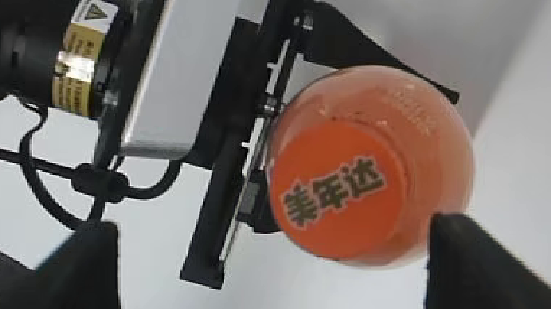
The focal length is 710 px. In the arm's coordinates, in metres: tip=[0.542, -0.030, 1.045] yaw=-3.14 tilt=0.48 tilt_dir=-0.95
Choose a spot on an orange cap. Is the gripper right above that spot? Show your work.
Orange cap: pixel (338, 179)
Going straight down, the gripper lands at: (317, 234)
Gap right in the image ≈ 0.005 m
Gap up in the image ≈ 0.012 m
Image right, in the arm's axes = (cos(yaw), sin(yaw)) = (cos(-3.14), sin(-3.14)) = (-1.000, -0.002)
Image up, in the arm's axes = (-sin(yaw), cos(yaw)) = (0.002, -1.000)
Move = gap right × image right + gap up × image up = 0.005 × (-1.000, -0.002) + 0.012 × (0.002, -1.000) = (-0.005, -0.012) m
Goal = tip + move = (0.542, -0.030) + (-0.005, -0.012) = (0.537, -0.042) m
Distance to move = √((-0.005)² + (-0.012)²) = 0.013 m
Lined up (within 0.02 m)? 0.013 < 0.02, so yes
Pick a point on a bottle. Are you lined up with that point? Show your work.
Bottle: pixel (369, 156)
Going straight down, the gripper lands at: (317, 234)
Gap right in the image ≈ 0.012 m
Gap up in the image ≈ 0.017 m
Image right, in the arm's axes = (cos(yaw), sin(yaw)) = (cos(-3.14), sin(-3.14)) = (-1.000, -0.002)
Image up, in the arm's axes = (-sin(yaw), cos(yaw)) = (0.002, -1.000)
Move = gap right × image right + gap up × image up = 0.012 × (-1.000, -0.002) + 0.017 × (0.002, -1.000) = (-0.012, -0.017) m
Goal = tip + move = (0.542, -0.030) + (-0.012, -0.017) = (0.530, -0.047) m
Distance to move = √((-0.012)² + (-0.017)²) = 0.021 m
Lined up (within 0.02 m)? 0.021 ≥ 0.02, so no
